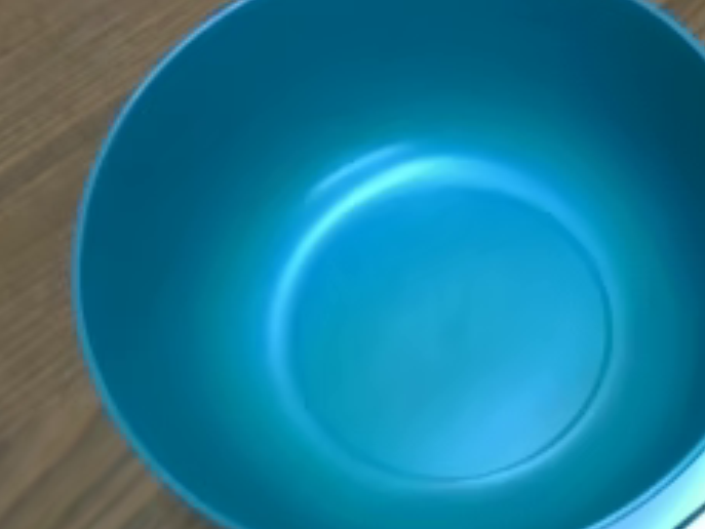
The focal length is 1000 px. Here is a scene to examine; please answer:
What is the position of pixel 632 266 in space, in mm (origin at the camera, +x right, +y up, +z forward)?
(83, 0, 290)

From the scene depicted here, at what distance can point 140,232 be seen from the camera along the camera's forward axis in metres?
0.271

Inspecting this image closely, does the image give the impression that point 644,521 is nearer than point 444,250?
Yes

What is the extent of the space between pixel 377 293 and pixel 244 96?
6.7 cm

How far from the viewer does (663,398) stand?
0.258m

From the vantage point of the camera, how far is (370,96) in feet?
1.004

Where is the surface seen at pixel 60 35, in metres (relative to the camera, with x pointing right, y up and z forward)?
(-0.109, 0.086, 0.425)

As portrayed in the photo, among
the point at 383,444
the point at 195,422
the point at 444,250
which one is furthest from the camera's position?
the point at 444,250

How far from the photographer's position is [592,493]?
0.804 ft

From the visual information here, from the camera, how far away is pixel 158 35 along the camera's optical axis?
16.41 inches

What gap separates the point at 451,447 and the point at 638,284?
7.3 centimetres

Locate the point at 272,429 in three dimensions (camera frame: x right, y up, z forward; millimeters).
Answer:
(-21, -46, 285)

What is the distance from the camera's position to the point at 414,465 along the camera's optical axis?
0.928 ft

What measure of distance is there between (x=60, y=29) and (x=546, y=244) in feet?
0.736

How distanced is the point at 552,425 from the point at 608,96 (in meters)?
0.095

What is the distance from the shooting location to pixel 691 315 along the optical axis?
0.262 m

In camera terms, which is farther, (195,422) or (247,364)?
(247,364)

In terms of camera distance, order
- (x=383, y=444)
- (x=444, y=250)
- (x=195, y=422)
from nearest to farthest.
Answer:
1. (x=195, y=422)
2. (x=383, y=444)
3. (x=444, y=250)

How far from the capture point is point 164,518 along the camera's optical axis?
323mm

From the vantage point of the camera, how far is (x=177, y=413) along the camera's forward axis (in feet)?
0.846

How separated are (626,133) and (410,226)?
0.235 feet

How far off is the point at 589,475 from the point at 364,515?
0.198 feet

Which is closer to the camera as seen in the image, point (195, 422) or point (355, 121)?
point (195, 422)
